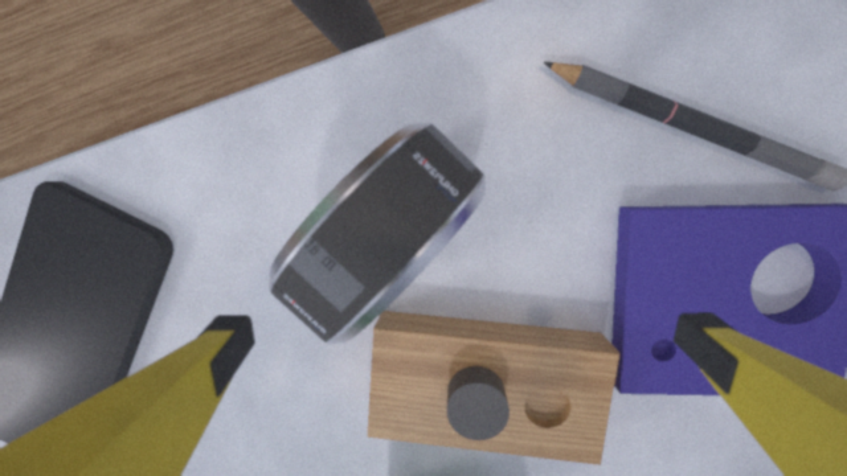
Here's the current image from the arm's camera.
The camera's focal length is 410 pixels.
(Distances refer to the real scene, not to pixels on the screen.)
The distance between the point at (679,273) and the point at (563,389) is 72 mm.
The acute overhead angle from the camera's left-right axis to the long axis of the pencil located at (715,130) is 22°.
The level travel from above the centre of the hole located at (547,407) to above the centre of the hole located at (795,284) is 117 mm.
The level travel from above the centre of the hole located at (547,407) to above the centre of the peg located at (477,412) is 32 mm.
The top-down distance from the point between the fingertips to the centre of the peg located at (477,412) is 60 mm.
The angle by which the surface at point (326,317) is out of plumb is 57°.
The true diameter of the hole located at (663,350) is 11 mm.
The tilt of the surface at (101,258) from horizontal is 0°.
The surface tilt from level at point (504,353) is 0°.
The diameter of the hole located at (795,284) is 36 mm.
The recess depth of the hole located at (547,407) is 6 mm.
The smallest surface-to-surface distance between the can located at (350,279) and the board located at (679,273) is 68 mm.
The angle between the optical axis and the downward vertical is 10°.
